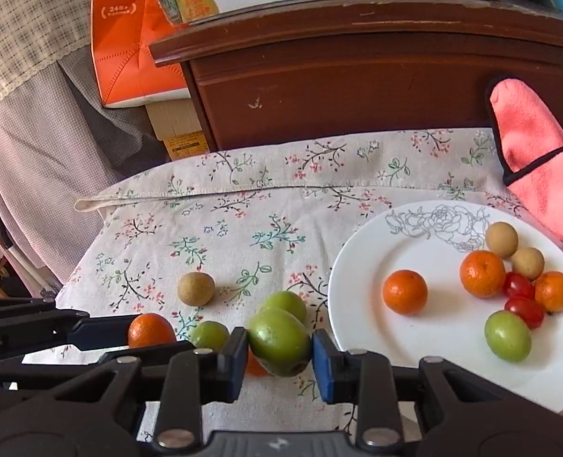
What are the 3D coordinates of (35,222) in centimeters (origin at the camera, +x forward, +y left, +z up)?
(52.0, 44.5, 2.0)

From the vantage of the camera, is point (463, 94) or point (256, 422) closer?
point (256, 422)

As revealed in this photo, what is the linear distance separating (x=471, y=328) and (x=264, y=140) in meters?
0.29

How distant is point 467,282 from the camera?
0.21 m

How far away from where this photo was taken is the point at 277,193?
1.177ft

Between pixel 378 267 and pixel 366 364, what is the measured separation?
16.7 centimetres

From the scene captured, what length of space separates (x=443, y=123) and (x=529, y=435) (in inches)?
13.60

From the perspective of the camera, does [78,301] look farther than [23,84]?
No

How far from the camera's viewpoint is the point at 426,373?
0.256 ft

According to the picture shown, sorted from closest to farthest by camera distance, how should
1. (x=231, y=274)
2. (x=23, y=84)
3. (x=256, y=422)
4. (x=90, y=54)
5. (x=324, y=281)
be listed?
(x=256, y=422) → (x=324, y=281) → (x=231, y=274) → (x=23, y=84) → (x=90, y=54)

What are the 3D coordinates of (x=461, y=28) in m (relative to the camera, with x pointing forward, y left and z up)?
(0.248, -0.161, 0.184)

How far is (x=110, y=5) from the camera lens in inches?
15.82

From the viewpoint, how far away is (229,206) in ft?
1.19

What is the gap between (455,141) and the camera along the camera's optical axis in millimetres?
315

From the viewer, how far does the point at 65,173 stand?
1.642 feet

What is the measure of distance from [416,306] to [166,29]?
451 mm

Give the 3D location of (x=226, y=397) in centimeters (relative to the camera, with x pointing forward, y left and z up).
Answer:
(9.2, 1.6, -4.9)

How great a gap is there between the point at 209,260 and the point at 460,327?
0.683 ft

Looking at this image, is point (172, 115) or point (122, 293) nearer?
point (122, 293)

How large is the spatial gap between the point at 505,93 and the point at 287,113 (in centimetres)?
22.8

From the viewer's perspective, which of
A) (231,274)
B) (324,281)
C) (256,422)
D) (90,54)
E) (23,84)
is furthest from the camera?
(90,54)

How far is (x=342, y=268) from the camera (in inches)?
9.57

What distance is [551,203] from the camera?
0.26 m
